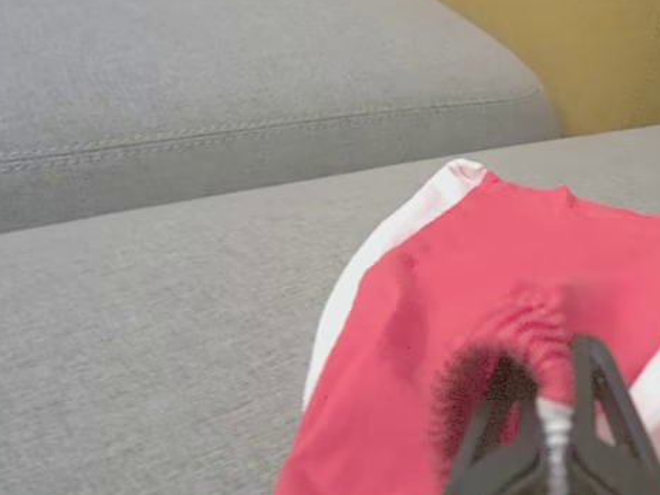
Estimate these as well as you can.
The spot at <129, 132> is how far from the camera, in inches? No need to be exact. roughly 19 in
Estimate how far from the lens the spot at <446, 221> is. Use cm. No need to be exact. roughly 32 cm
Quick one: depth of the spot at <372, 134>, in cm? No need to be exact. roughly 55 cm
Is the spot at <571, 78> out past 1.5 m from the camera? no
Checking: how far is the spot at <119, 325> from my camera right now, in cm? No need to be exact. roughly 27 cm
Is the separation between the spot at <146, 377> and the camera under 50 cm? yes
